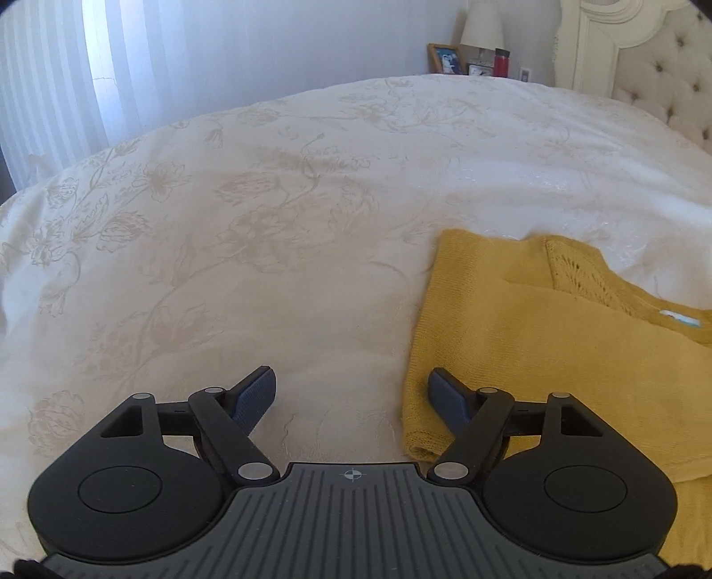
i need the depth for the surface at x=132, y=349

The camera is 0.165 m from the surface at x=132, y=349.

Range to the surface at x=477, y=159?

The camera is 0.307 m from the surface at x=477, y=159.

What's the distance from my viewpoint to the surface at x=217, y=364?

About 0.160 m.

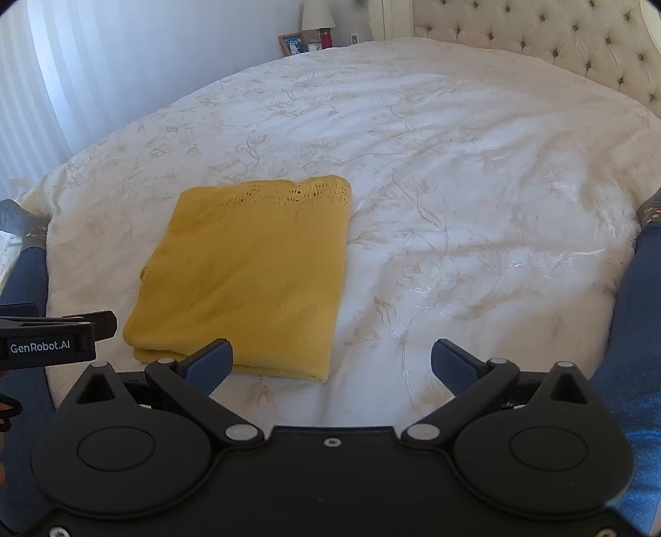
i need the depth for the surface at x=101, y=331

The camera is 0.152 m from the surface at x=101, y=331.

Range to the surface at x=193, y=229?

The camera is 0.340 m from the surface at x=193, y=229.

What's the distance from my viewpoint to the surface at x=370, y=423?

About 0.202 m.

